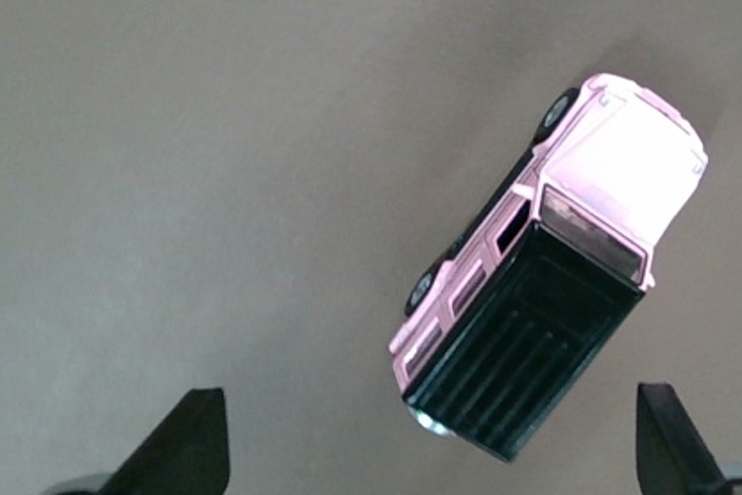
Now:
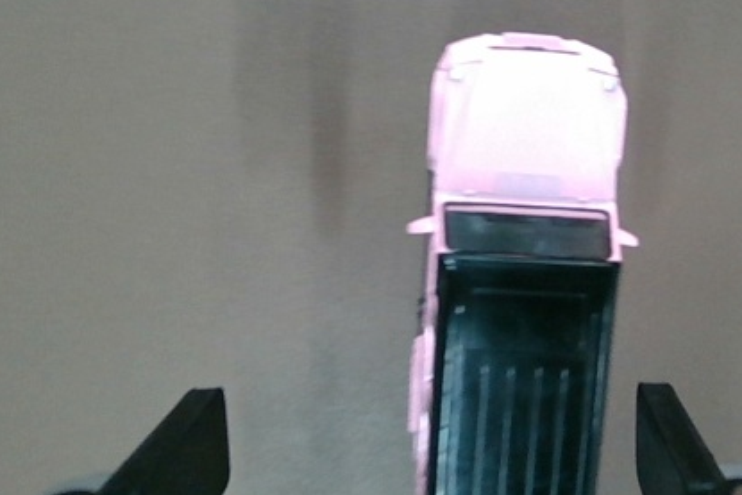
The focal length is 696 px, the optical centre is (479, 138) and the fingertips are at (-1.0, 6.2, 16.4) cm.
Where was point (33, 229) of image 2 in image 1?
[201, 14]
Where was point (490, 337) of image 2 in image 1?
[532, 295]
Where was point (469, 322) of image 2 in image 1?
[523, 276]
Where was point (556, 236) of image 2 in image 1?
[608, 250]
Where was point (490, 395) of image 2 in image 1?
[506, 331]
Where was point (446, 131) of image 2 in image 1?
[573, 133]
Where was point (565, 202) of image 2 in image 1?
[624, 231]
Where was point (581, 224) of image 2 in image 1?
[627, 252]
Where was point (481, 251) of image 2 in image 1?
[556, 230]
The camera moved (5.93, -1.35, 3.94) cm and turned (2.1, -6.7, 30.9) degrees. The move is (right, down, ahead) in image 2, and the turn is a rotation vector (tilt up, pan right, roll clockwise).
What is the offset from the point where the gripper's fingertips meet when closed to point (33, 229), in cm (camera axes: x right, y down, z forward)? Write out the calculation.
Match in image 1: (201, 14)
Lens distortion: small
Without the rotation = (201, 14) rotated by (-2.1, 6.7, -30.9) degrees = (272, 176)
Parallax in x = 272 − 33 = 239 px
Pixels from centre = 272 − 479 = -207 px
Depth = (focal length × move right − pixels from centre × move ahead) / parallax = (696 × 5.93 − (-207) × 3.94) / 239 = (4127.28 − (-815.58)) / 239 = 4942.86 / 239 = 20.7 cm
Right of the camera ≈ -13.4 cm
Down from the camera ≈ 2.8 cm
From the fingertips = (right, down, depth) − fingertips = (-13.4, 2.8, 20.7) − (-1.0, 6.2, 16.4) = (-12.4, -3.4, 4.3) cm
If I closed now, would that point be between the fingertips? no
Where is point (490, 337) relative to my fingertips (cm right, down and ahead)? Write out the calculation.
Match in image 1: (532, 295)
Lens distortion: small
Without the rotation = (532, 295) rotated by (-2.1, 6.7, -30.9) degrees = (695, 252)
Parallax in x = 695 − 490 = 205 px
Pixels from centre = 695 − 479 = 216 px
Depth = (focal length × move right − pixels from centre × move ahead) / parallax = (696 × 5.93 − 216 × 3.94) / 205 = (4127.28 − 851.04) / 205 = 3276.24 / 205 = 16.0 cm
Right of the camera = (x − centre x) × depth / focal length = (490 − 479) × 16.0 / 696 = 0.3 cm
Down from the camera = (y − centre y) × depth / focal length = (337 − 138) × 16.0 / 696 = 4.6 cm
From the fingertips = (right, down, depth) − fingertips = (0.3, 4.6, 16.0) − (-1.0, 6.2, 16.4) = (1.3, -1.6, -0.4) cm
If I closed now, would that point be between the fingertips? maybe
